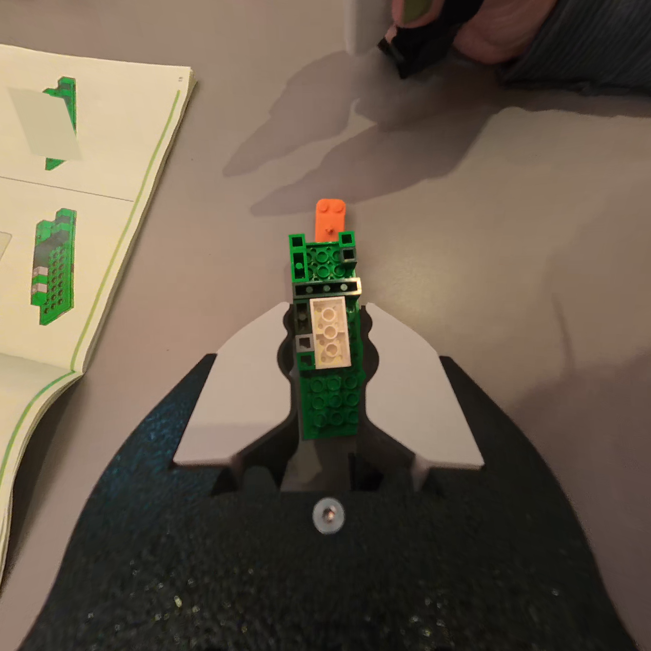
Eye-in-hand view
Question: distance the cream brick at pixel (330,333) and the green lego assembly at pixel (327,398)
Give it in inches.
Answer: 1.2 in

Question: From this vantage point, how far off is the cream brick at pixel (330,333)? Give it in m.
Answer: 0.126 m

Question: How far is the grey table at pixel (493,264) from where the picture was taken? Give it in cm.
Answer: 15.0 cm

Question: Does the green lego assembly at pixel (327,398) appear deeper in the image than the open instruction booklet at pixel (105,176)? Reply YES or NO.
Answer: NO

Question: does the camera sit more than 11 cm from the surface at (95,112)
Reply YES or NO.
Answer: YES

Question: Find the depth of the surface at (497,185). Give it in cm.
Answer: 15.9 cm

